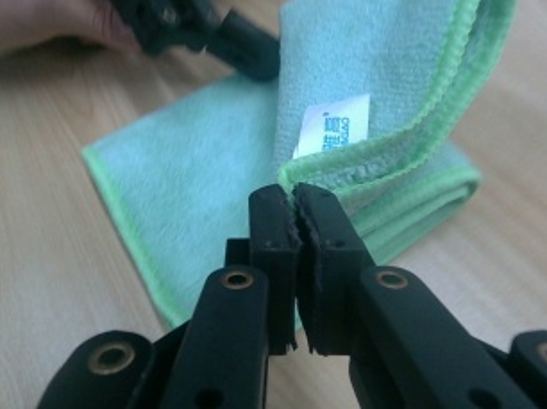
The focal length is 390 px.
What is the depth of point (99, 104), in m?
0.22
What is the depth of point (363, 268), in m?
0.07
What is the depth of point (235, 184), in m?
0.18
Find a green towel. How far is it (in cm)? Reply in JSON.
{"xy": [176, 208], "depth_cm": 17.8}
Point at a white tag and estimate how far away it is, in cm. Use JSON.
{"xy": [335, 122], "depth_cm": 14.4}
